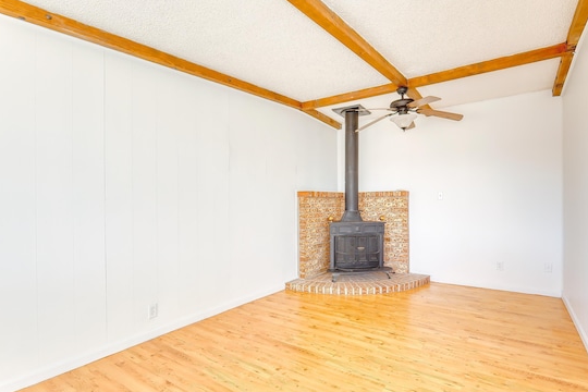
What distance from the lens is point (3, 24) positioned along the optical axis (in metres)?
2.25

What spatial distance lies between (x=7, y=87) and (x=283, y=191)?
9.67ft

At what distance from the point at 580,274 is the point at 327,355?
91.7 inches

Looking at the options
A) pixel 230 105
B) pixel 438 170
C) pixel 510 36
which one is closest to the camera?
pixel 510 36

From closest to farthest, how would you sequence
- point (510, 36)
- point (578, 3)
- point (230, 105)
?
point (578, 3), point (510, 36), point (230, 105)

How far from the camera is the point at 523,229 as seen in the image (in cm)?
407

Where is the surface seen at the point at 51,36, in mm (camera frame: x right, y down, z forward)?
(-1730, -1139, 2452)

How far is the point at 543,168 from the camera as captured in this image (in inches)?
156

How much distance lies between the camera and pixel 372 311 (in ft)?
11.3

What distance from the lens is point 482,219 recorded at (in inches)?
171

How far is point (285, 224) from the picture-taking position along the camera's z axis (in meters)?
4.57

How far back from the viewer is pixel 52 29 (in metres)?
2.43

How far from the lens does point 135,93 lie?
2.92 metres

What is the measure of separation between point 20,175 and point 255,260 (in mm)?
2455

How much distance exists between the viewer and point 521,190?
4091 mm

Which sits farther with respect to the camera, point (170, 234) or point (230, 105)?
point (230, 105)

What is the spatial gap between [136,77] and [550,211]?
4815 millimetres

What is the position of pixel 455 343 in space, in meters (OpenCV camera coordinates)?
(1.36, 1.24, 2.63)

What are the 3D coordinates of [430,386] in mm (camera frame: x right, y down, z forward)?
(886, 1231, 2028)

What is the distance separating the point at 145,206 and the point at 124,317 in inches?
37.5

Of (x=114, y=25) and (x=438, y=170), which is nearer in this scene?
(x=114, y=25)

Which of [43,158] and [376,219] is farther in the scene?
[376,219]

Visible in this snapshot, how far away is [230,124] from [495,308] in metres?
3.62
